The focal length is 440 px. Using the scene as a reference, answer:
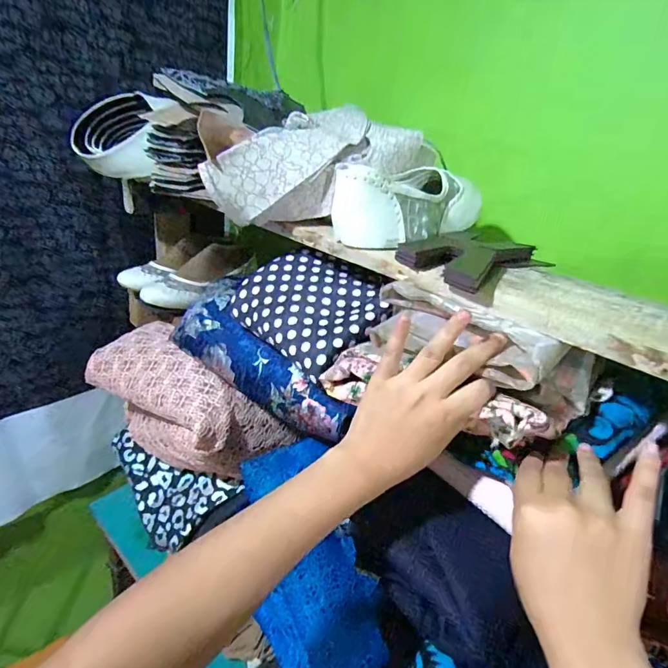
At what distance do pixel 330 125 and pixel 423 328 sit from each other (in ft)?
0.996

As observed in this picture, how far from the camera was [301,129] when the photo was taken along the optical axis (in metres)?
0.511

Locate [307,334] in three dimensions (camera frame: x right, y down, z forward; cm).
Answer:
(-2.8, 0.1, 46.0)

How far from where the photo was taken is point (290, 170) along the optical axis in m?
0.472

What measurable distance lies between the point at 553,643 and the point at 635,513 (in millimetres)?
89

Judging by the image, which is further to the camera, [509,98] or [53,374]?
[53,374]

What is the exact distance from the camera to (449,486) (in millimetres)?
370

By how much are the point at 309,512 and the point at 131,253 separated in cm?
71.2

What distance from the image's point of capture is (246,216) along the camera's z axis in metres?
0.486

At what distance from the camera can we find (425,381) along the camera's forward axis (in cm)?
32.9

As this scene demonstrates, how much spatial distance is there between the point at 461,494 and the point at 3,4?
844 millimetres

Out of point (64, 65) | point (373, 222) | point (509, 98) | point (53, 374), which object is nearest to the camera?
point (373, 222)

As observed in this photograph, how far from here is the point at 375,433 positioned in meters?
0.330

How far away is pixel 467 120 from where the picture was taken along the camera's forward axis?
0.759m

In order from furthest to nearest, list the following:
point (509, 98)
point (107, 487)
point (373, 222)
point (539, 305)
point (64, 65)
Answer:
point (107, 487)
point (509, 98)
point (64, 65)
point (373, 222)
point (539, 305)

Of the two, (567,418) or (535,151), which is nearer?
(567,418)

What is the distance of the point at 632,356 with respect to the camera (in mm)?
320

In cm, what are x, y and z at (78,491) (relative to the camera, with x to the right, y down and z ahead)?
(-56.8, 35.0, 97.0)

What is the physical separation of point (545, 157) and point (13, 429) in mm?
1047

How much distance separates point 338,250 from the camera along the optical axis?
1.569 feet

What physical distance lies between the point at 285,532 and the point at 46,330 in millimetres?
722

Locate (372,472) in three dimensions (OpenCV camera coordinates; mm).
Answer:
(28, 103, 321)

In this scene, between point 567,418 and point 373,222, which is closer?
point 567,418
